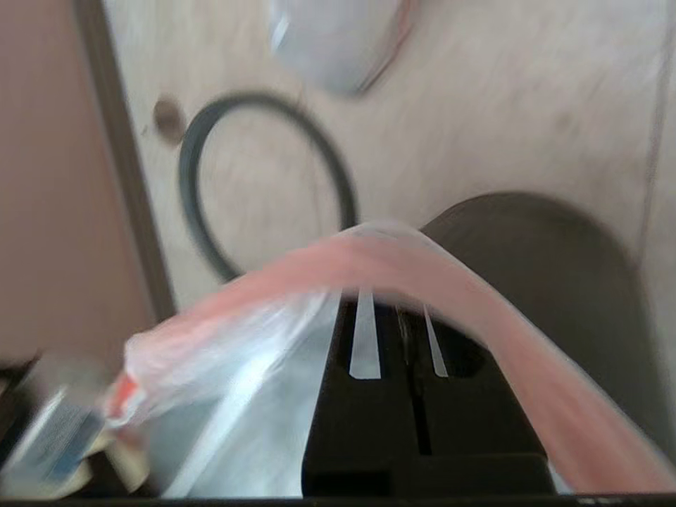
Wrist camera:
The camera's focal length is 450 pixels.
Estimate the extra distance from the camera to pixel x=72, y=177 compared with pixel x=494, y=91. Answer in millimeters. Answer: 250
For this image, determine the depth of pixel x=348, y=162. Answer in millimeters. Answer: 453
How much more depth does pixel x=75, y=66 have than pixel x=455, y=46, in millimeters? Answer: 231
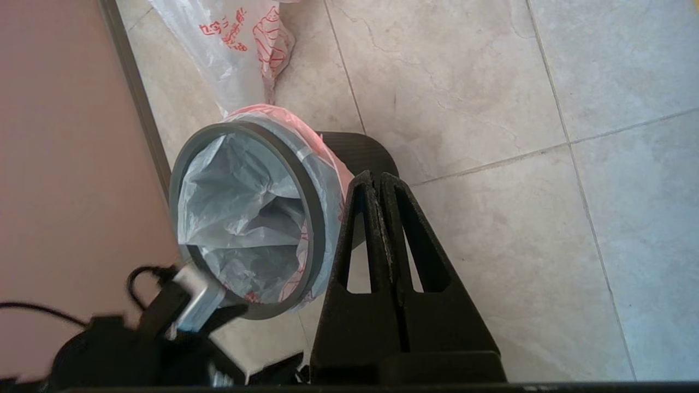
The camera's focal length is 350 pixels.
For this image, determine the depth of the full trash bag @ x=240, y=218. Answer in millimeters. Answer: 535
